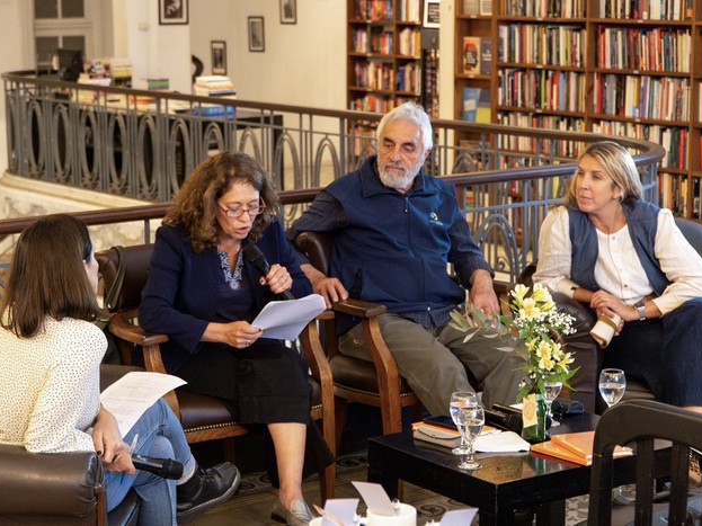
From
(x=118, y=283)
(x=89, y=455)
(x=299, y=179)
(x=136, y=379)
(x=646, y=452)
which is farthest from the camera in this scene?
(x=299, y=179)

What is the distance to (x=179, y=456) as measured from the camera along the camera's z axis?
3.18 meters

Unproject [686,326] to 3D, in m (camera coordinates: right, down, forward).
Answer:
(1.06, 0.20, 3.90)

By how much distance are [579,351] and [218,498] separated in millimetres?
1320

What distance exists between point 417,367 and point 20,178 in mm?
7888

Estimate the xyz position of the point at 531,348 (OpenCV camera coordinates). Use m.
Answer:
(0.44, 0.21, 3.03)

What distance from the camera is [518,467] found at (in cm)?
290

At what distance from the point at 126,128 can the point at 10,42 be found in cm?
274

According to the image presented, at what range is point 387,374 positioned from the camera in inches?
149

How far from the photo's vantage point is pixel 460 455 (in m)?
2.98

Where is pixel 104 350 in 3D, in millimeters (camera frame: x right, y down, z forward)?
(-535, 191, 2689)

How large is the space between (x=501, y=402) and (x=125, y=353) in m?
1.16

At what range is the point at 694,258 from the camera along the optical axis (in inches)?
160

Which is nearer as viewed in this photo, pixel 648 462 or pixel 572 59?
pixel 648 462

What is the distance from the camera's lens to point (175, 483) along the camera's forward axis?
3121 millimetres

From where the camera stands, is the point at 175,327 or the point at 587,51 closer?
the point at 175,327

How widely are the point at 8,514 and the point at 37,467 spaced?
127 millimetres

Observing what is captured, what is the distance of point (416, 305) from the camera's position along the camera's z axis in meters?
4.02

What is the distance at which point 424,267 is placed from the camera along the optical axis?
13.4ft

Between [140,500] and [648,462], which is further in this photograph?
[140,500]

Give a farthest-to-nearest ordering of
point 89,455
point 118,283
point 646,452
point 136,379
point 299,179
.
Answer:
point 299,179 > point 118,283 > point 136,379 > point 89,455 > point 646,452

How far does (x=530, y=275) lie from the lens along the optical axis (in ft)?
14.3

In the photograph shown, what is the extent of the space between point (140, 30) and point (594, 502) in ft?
30.3
